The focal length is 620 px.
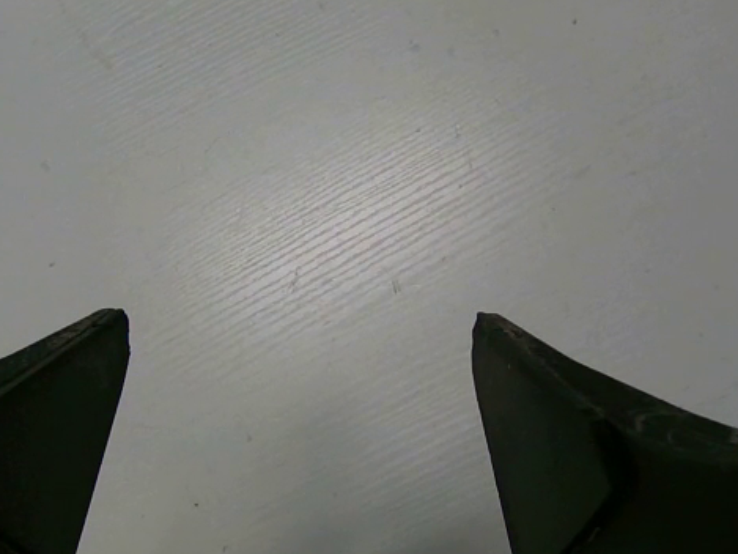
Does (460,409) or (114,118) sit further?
(114,118)

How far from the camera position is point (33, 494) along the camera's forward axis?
0.099 metres

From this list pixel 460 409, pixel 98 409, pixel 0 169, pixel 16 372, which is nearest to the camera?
pixel 16 372

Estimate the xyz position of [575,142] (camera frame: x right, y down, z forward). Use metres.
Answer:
(0.098, -0.065, 0.303)

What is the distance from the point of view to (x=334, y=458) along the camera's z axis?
284 millimetres

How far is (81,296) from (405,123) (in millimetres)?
182

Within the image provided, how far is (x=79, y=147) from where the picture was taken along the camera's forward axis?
1.008 feet

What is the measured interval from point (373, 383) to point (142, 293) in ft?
0.395

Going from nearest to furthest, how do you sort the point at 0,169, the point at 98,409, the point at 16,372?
the point at 16,372, the point at 98,409, the point at 0,169

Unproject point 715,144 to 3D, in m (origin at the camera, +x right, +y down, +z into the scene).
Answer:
(0.163, -0.063, 0.301)

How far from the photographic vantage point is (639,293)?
0.292 meters

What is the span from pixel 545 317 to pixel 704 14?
0.558 feet

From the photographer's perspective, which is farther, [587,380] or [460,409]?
[460,409]

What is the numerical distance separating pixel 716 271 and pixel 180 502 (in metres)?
0.268

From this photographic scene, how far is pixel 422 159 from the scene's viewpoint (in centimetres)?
30.3

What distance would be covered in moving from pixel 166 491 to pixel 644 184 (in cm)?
26.6

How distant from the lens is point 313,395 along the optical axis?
28.8 centimetres

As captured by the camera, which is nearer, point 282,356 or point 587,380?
point 587,380

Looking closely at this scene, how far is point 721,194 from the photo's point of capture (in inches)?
11.72

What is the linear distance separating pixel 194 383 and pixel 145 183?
0.340 ft

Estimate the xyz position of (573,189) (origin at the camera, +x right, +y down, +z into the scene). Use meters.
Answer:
(0.096, -0.042, 0.299)

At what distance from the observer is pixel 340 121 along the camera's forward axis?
1.005 ft

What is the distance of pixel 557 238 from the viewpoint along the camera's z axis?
29.6 centimetres
